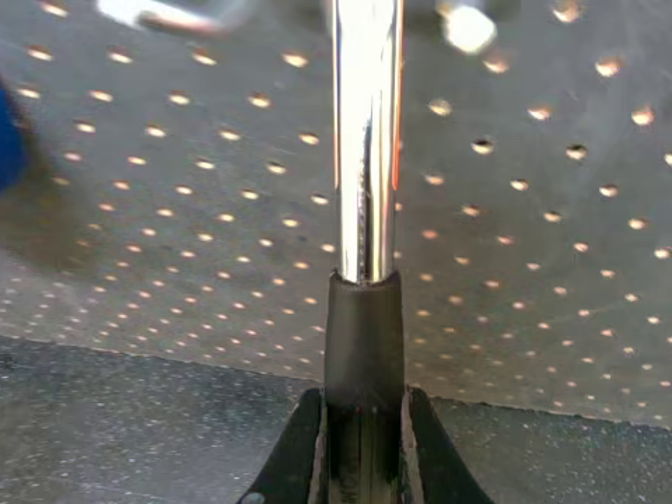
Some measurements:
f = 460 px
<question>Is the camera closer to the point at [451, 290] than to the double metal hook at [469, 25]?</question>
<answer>No</answer>
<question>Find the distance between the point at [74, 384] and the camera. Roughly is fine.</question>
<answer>316mm</answer>
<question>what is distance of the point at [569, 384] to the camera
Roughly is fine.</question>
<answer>229mm</answer>
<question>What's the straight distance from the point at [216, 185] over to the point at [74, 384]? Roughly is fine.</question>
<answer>222mm</answer>
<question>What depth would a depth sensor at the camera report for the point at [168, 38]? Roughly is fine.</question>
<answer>135mm</answer>
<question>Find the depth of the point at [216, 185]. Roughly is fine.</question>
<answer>177mm</answer>
